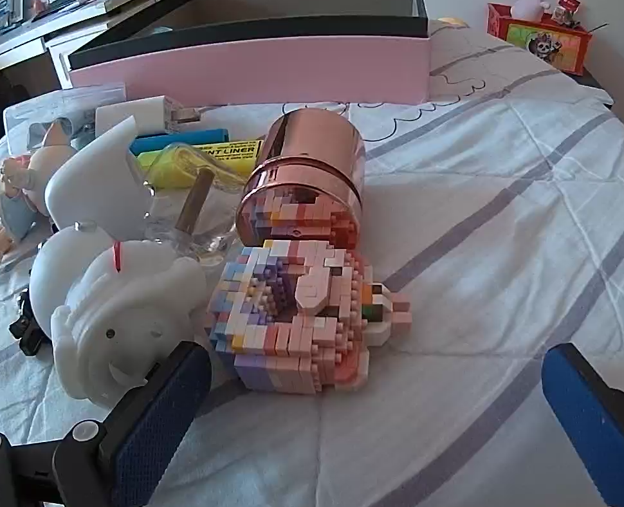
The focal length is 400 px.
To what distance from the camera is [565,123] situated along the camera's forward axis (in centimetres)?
20.6

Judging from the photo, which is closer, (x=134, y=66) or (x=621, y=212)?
(x=621, y=212)

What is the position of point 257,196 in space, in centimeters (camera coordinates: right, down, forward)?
(-1.9, -1.9, 13.5)

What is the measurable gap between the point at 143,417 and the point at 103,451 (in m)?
0.014

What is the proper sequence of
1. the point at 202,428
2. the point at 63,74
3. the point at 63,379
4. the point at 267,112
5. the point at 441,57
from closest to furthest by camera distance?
the point at 63,379, the point at 202,428, the point at 267,112, the point at 441,57, the point at 63,74

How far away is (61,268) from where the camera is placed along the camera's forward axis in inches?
4.22

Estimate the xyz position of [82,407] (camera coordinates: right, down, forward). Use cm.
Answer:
(-8.3, 5.4, 11.5)

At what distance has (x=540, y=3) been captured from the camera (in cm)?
90.4

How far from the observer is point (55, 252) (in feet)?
0.355

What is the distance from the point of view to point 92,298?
9.4 centimetres

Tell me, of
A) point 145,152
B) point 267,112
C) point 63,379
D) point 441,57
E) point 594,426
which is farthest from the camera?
point 441,57

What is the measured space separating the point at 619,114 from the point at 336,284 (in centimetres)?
176.1

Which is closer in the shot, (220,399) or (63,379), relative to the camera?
(63,379)

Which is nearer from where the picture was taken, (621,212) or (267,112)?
(621,212)

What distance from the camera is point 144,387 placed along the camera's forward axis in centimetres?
8.8

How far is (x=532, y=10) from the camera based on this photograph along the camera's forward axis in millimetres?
924

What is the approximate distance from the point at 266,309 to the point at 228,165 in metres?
0.092

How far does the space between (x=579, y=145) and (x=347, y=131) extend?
148 millimetres

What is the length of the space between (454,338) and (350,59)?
18.0 centimetres

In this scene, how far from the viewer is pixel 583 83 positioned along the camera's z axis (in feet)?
3.109

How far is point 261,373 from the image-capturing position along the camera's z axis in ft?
0.357

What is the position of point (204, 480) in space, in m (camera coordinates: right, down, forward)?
(-0.033, 0.065, 0.098)

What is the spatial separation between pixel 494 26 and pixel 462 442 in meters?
1.324
